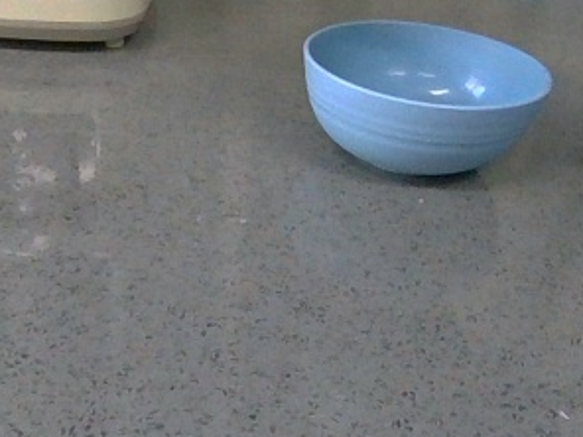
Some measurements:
Distance of the surface at (343, 44) from the lens? -> 0.483m
Is the surface at (180, 327) more in the foreground than the surface at (564, 95)? Write 1 for yes and 0 for no. -> 1
distance camera the surface at (117, 211) -> 0.380m
Estimate depth: the surface at (410, 290). -> 0.351m
What is the depth value of the surface at (483, 262)? -> 0.378m
Give me the direct distance from the surface at (343, 44) to the surface at (105, 223). -> 0.196m
Tell me the distance from the camera to the surface at (105, 223). -> 0.369m
